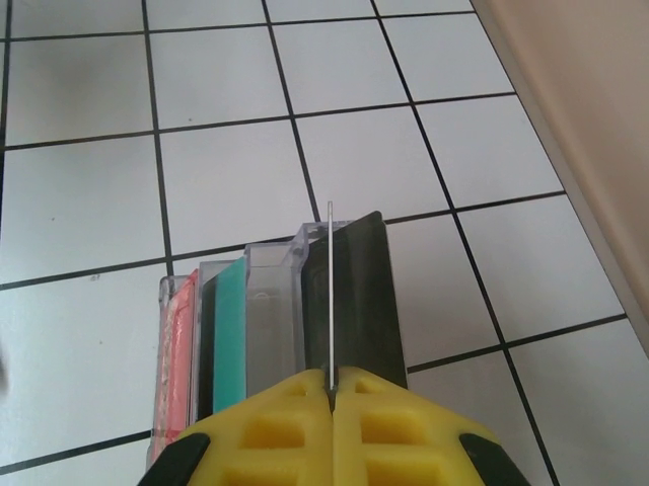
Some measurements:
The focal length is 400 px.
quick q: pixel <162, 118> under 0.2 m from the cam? No.
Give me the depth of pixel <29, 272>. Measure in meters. 0.240 m.
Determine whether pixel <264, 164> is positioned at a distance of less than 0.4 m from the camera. Yes.
